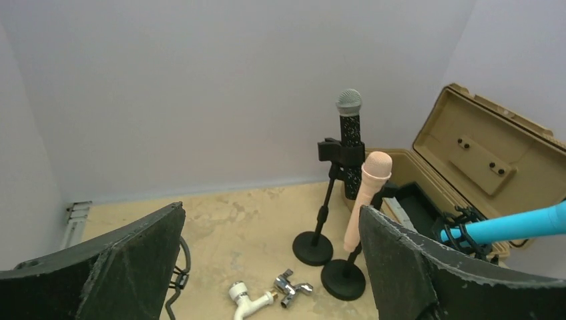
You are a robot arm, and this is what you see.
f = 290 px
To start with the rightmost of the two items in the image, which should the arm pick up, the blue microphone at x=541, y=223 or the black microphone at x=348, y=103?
The blue microphone.
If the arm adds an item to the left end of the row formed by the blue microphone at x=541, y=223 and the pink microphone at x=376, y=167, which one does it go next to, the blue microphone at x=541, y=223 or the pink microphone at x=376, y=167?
The pink microphone.
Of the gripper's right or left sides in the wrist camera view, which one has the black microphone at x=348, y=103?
Right.
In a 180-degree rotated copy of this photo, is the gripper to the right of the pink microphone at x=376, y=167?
Yes.
